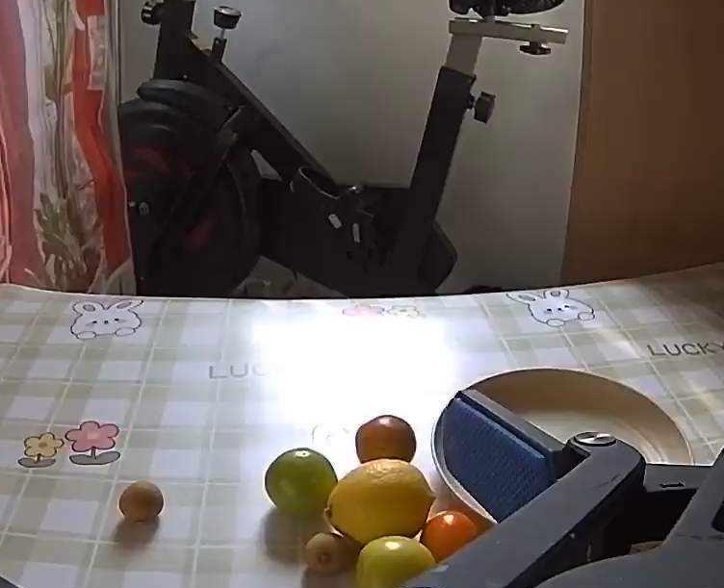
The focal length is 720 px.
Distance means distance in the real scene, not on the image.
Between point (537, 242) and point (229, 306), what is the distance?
41.93 inches

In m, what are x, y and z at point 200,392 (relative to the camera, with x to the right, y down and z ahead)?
(-0.131, 0.082, 0.581)

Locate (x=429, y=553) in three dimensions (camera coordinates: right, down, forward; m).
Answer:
(0.044, 0.150, 0.400)

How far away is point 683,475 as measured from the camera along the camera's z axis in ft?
0.325

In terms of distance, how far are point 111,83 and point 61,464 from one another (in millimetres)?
1017

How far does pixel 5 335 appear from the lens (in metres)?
0.641

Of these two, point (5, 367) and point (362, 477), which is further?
point (5, 367)

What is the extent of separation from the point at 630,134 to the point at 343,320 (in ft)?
1.379

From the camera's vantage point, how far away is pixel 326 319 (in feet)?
2.303

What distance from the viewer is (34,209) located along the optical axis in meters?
1.006

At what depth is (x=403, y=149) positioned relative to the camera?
160.3cm

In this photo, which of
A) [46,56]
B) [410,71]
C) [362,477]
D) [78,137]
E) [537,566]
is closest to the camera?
[537,566]

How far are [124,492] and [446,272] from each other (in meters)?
1.010

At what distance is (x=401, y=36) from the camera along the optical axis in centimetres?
147.8

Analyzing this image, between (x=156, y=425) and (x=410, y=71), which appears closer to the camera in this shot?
(x=156, y=425)

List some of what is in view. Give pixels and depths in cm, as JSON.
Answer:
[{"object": "plate", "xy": [590, 405], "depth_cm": 55.7}, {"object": "big lemon", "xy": [380, 498], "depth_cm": 41.7}, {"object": "yellow-green fruit", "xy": [393, 564], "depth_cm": 37.8}]

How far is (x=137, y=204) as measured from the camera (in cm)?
148.8

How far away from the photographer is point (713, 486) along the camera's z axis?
0.283ft
